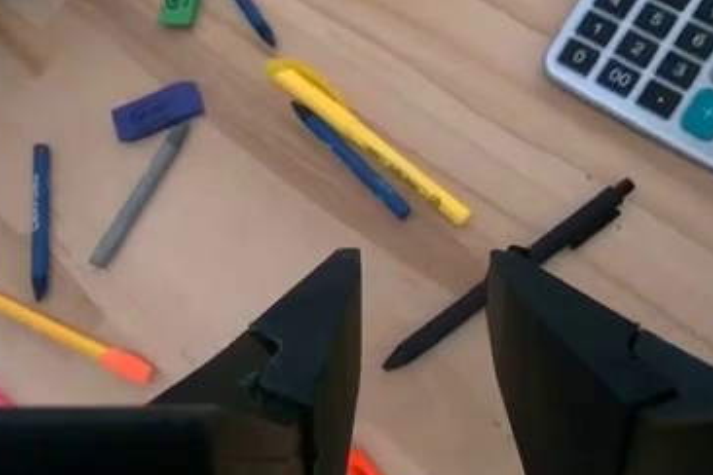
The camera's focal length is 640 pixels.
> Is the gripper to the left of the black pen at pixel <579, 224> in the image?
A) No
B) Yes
B) Yes
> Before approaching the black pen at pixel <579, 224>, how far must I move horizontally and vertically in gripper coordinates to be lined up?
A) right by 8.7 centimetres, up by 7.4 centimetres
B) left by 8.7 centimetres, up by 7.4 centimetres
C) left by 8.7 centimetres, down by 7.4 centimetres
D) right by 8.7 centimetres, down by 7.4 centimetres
D) right by 8.7 centimetres, down by 7.4 centimetres
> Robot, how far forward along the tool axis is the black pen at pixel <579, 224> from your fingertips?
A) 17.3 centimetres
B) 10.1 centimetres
A) 17.3 centimetres
